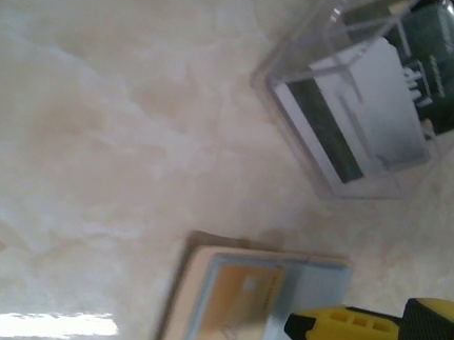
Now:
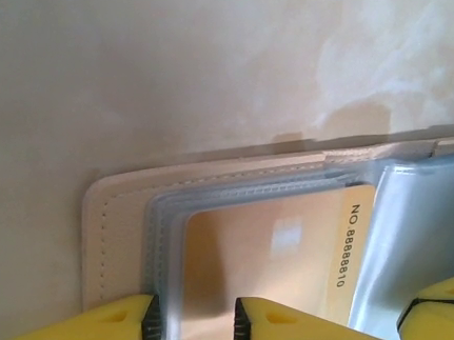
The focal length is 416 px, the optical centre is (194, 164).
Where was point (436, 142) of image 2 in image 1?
[308, 256]
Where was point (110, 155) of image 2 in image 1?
[187, 230]
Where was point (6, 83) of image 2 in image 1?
[168, 199]
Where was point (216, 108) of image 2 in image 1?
[224, 220]
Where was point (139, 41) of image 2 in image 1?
[207, 192]
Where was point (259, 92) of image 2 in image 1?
[239, 217]
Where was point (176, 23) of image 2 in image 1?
[219, 188]
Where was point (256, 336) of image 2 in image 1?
on the gripper
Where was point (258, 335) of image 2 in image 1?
on the gripper
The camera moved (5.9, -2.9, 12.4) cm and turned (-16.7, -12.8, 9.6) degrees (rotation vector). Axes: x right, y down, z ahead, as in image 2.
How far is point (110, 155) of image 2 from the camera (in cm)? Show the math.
Match in image 1: (187, 230)
Lens distortion: small
With the camera's turn undone = (187, 230) rotated by (16.7, 12.8, -9.6) degrees = (282, 100)
Parallax in x = 282 - 110 = 172 px
Pixels from centre = 282 - 194 = 88 px
Depth = (focal length × move right - pixels from centre × move ahead) / parallax = (416 × 5.9 - 88 × 12.4) / 172 = (2454.4 - 1091.2) / 172 = 1363.2 / 172 = 7.9 cm
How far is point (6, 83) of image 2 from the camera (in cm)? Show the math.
Match in image 1: (168, 199)
Lens distortion: small
With the camera's turn undone = (168, 199) rotated by (16.7, 12.8, -9.6) degrees = (258, 72)
Parallax in x = 258 - 6 = 252 px
Pixels from centre = 258 - 194 = 64 px
Depth = (focal length × move right - pixels from centre × move ahead) / parallax = (416 × 5.9 - 64 × 12.4) / 252 = (2454.4 - 793.6) / 252 = 1660.8 / 252 = 6.6 cm
